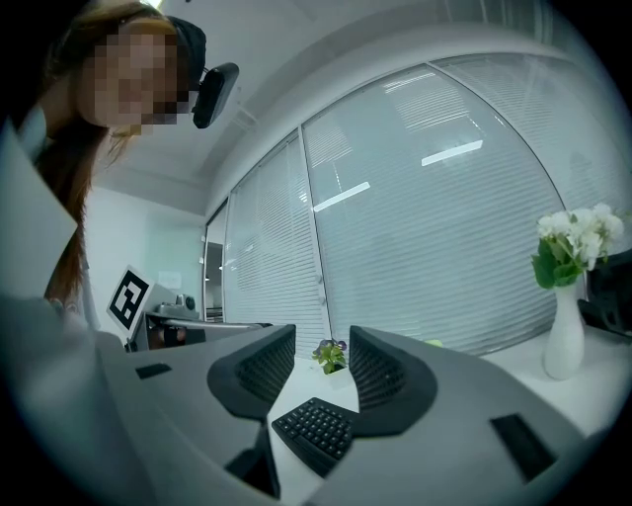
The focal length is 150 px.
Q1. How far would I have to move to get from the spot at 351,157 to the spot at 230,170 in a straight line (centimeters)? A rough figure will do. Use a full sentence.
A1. The spot at 230,170 lies at a distance from the spot at 351,157 of about 156 cm.

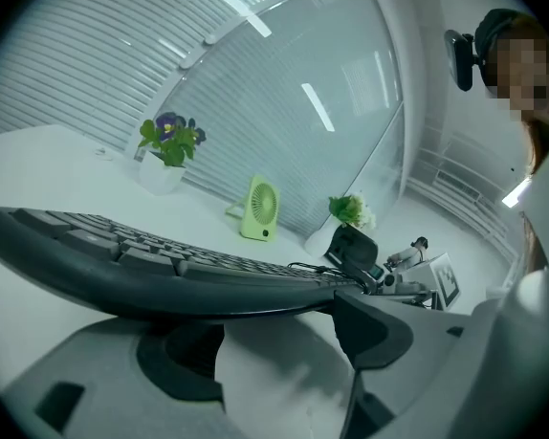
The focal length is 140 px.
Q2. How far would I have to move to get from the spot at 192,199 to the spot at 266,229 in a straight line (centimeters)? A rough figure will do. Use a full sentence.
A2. The spot at 266,229 lies at a distance from the spot at 192,199 of about 20 cm.

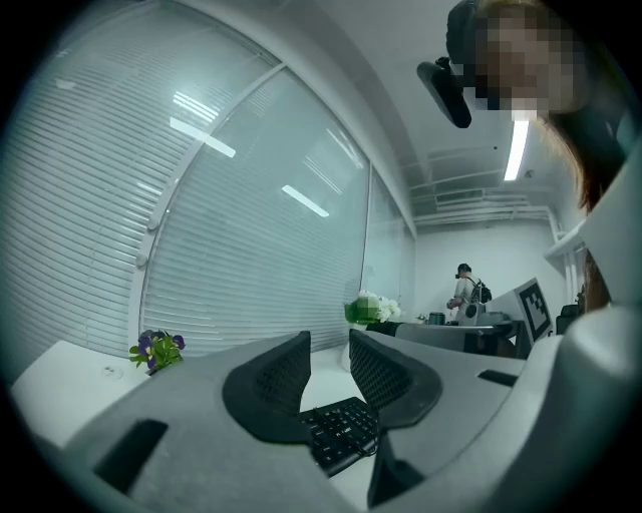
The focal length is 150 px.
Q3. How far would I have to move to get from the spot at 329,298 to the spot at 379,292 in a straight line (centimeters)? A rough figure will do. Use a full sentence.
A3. The spot at 379,292 lies at a distance from the spot at 329,298 of about 61 cm.

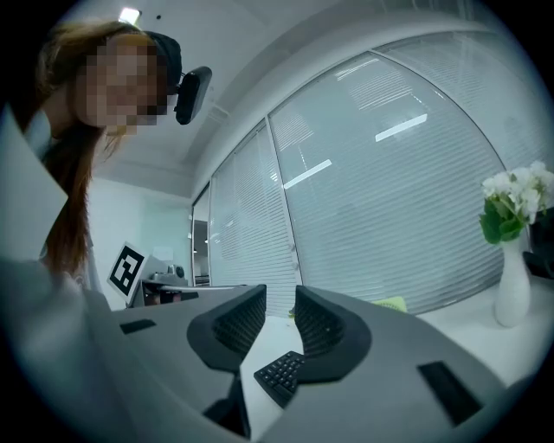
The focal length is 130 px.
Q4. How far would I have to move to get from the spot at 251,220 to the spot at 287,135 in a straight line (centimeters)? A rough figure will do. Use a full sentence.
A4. The spot at 287,135 lies at a distance from the spot at 251,220 of about 62 cm.

